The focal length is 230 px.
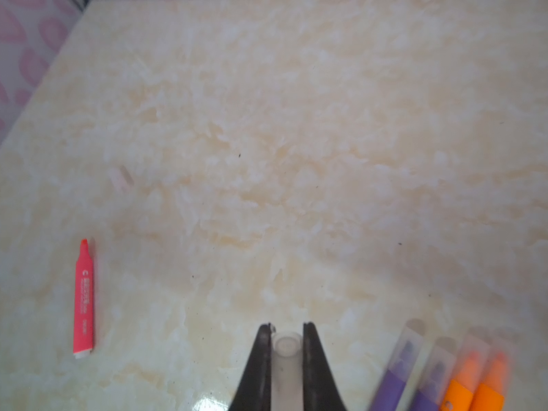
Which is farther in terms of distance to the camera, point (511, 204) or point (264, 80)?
point (264, 80)

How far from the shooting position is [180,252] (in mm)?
267

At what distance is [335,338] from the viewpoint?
0.205 m

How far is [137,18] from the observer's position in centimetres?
42.5

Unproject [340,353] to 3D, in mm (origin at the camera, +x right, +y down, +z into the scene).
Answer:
(59, 123, 201)

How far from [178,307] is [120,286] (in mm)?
80

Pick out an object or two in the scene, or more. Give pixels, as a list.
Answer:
- clear cap (286, 355)

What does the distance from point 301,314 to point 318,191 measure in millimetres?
117

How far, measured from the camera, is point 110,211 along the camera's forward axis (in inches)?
12.15

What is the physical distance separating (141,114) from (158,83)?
54 mm

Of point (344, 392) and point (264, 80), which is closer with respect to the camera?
point (344, 392)

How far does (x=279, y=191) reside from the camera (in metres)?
0.259

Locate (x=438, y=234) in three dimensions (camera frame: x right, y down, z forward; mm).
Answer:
(154, 25, 208)

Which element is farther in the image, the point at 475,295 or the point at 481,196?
the point at 481,196

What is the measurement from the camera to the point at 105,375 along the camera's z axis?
0.247m

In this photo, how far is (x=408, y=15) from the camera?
28.9 centimetres

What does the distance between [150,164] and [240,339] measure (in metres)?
0.237

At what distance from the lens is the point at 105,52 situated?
0.416 m
